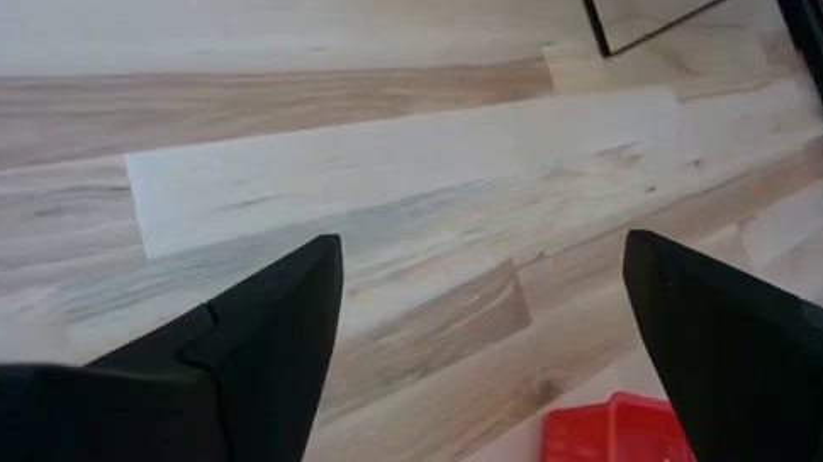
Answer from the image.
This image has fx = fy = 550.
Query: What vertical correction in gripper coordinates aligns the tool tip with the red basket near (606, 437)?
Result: 6.0 in down
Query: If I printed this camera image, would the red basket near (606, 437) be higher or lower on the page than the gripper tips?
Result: lower
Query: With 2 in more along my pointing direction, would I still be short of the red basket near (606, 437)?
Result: yes
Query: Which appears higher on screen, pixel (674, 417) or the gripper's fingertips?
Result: the gripper's fingertips
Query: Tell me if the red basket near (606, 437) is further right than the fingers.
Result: yes
